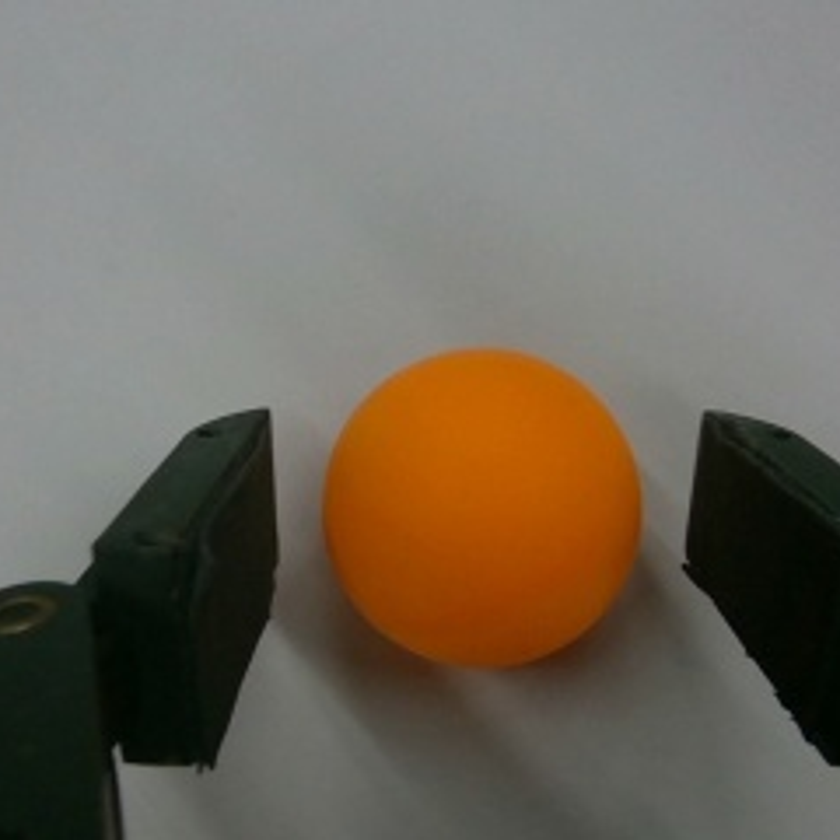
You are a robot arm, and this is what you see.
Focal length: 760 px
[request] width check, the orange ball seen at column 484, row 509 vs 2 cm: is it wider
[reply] Yes.
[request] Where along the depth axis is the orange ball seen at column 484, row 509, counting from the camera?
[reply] Approx. 8.3 cm.
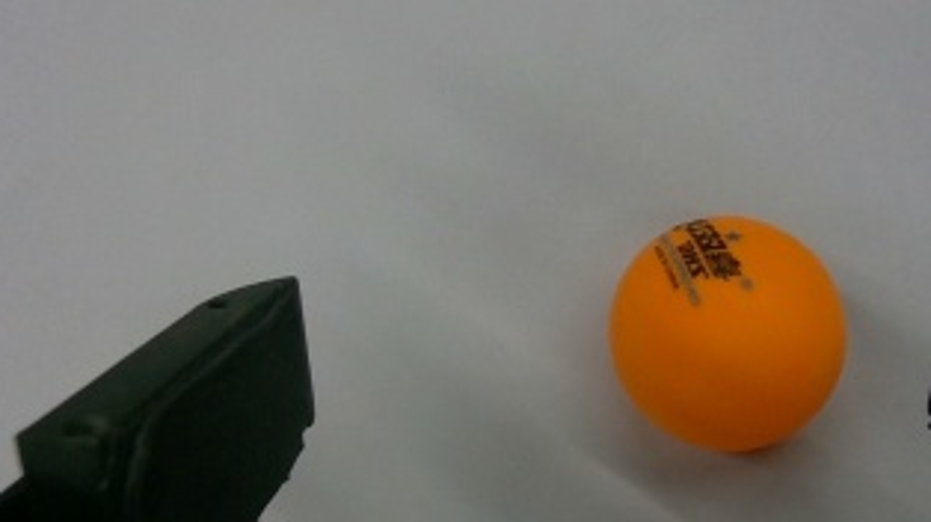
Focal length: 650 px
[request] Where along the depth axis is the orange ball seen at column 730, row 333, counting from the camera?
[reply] Approx. 9.5 cm.
